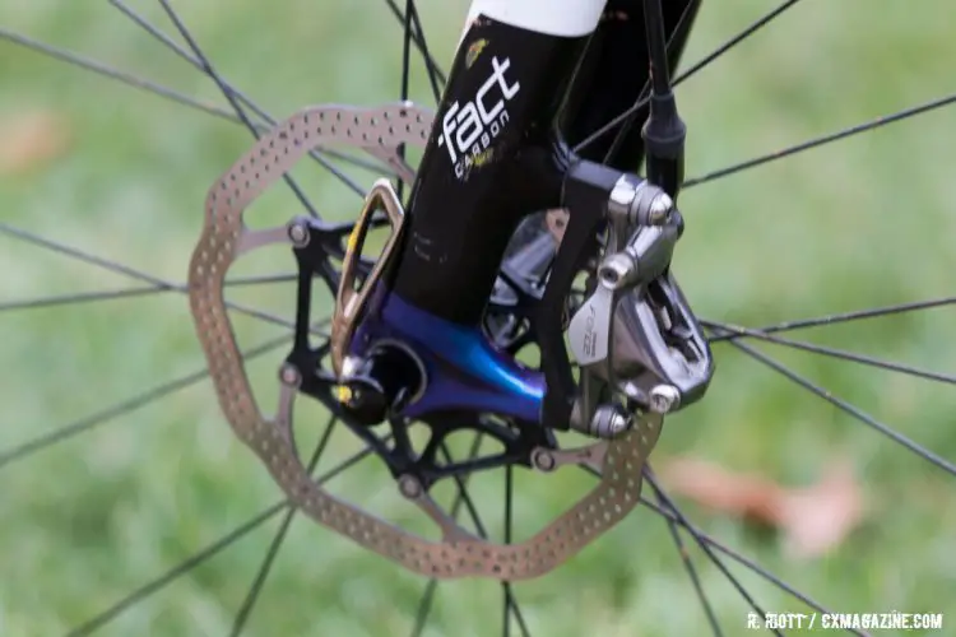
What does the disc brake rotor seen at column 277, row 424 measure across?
16.9 cm.
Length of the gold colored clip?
6.1 cm.
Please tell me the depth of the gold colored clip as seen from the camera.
68.7 cm.
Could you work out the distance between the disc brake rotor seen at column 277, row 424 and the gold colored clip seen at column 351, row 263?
9.3 cm.
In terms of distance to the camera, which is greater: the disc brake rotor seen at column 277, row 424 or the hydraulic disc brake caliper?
The disc brake rotor.
